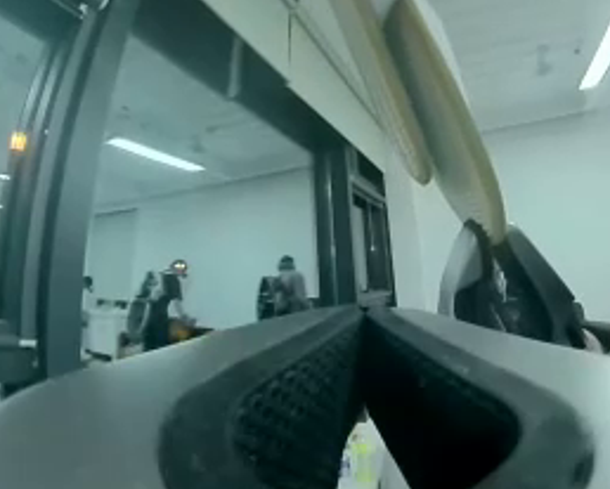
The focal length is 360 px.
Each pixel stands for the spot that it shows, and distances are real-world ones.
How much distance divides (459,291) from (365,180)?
2544 millimetres

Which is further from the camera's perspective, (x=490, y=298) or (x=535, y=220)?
(x=535, y=220)

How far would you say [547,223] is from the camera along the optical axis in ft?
10.511

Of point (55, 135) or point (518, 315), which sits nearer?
point (518, 315)

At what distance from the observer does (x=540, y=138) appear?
325.3 centimetres

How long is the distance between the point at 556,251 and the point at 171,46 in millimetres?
3732

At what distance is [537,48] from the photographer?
2215 millimetres

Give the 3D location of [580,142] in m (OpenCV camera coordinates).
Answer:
(2.950, -0.933, 3.056)

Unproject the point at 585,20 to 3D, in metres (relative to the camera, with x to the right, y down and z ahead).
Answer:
(2.098, -1.558, 1.799)

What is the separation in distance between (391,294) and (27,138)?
2691 millimetres

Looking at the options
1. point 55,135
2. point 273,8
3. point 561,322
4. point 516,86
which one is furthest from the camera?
point 516,86

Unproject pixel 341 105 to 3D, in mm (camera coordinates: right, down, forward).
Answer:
(225, -884, 2149)

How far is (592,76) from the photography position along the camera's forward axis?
6.692 ft

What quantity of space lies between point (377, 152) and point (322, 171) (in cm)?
76.5

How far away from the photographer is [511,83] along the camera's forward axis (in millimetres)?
2770

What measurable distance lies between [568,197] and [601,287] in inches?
38.81

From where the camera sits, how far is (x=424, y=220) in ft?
10.448

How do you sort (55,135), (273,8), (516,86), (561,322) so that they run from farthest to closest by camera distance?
1. (516,86)
2. (273,8)
3. (55,135)
4. (561,322)

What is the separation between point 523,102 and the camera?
10.140 ft

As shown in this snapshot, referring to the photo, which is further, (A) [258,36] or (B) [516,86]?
(B) [516,86]

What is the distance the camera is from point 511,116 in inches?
128.84

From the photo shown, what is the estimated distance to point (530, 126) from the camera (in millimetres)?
3296

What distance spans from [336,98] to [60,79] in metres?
1.699
